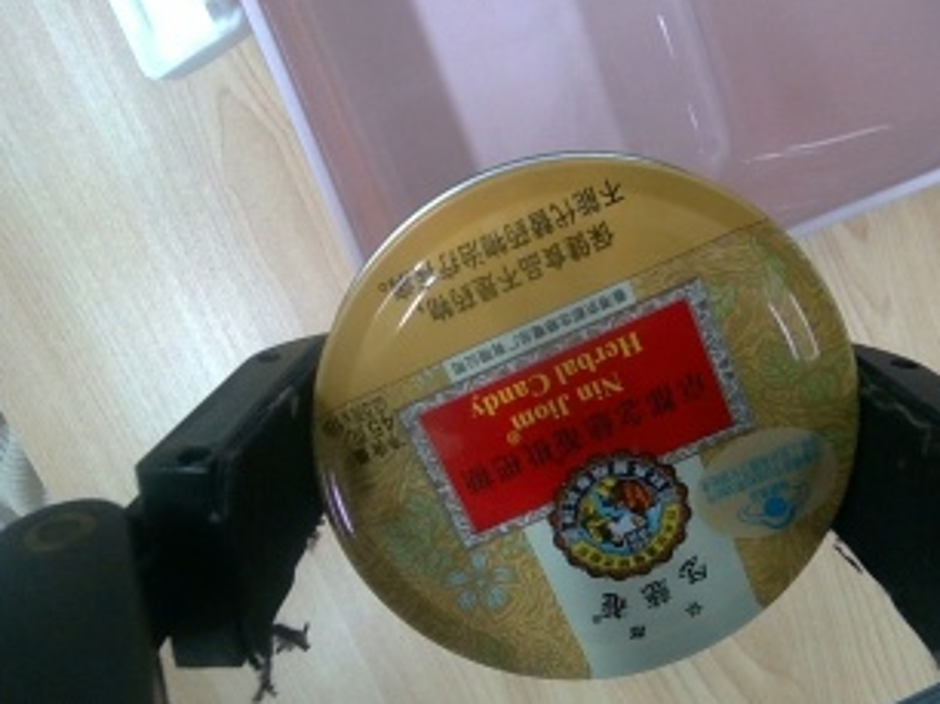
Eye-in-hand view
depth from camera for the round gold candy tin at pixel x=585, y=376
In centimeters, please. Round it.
roughly 8 centimeters
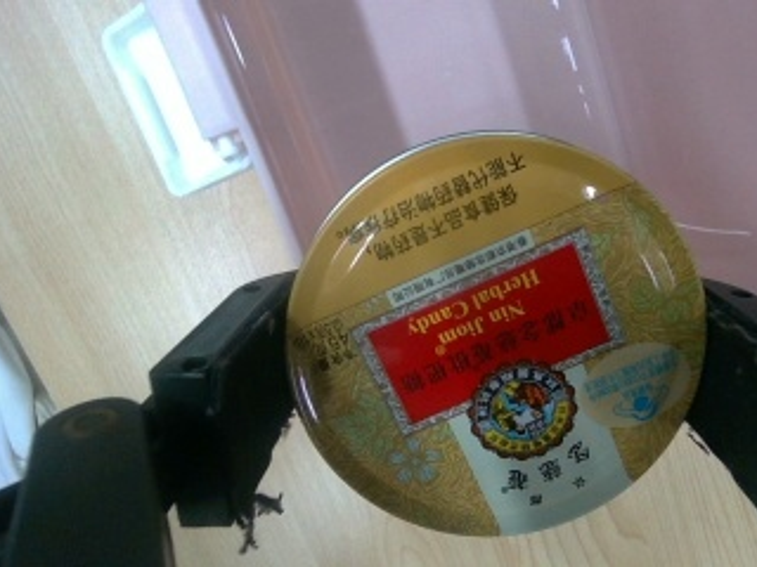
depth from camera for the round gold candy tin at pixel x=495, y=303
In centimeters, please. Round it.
roughly 8 centimeters
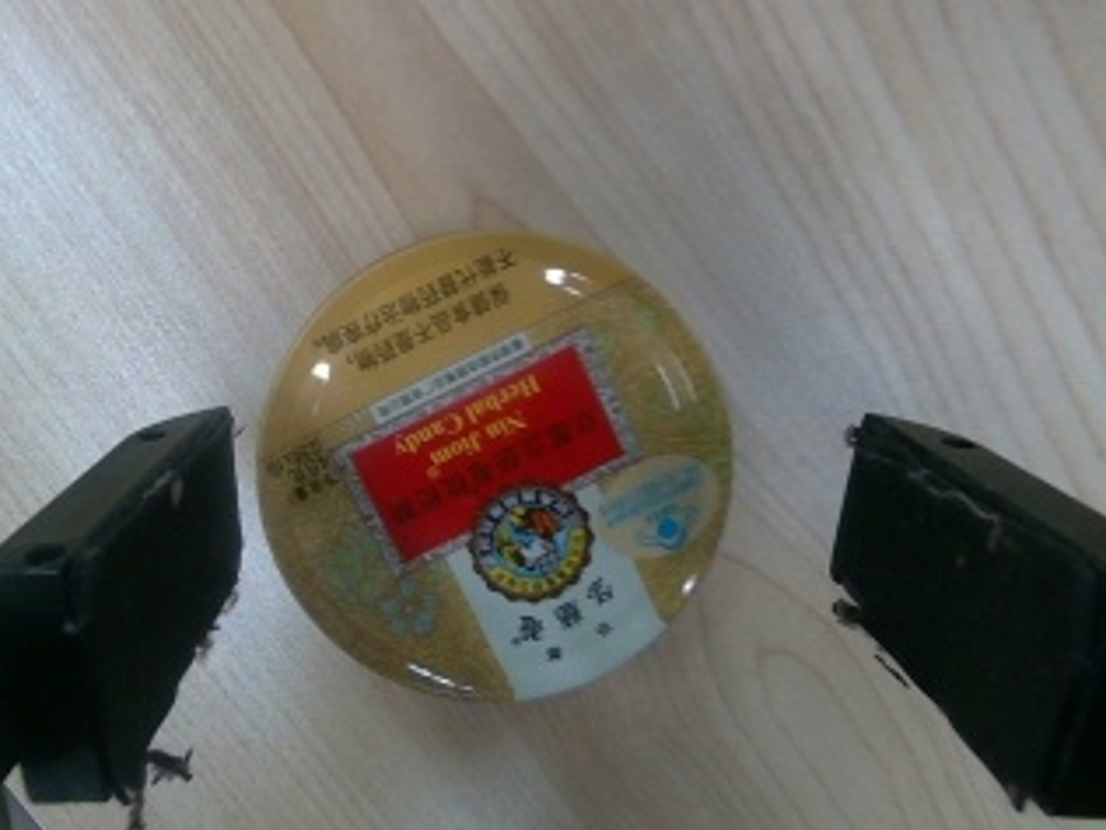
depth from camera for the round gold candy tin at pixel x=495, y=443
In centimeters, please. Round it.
roughly 11 centimeters
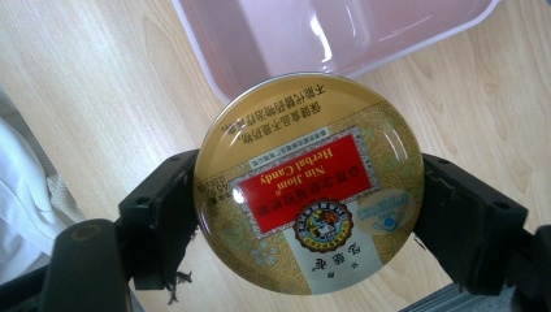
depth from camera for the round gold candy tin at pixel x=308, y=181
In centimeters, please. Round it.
roughly 8 centimeters
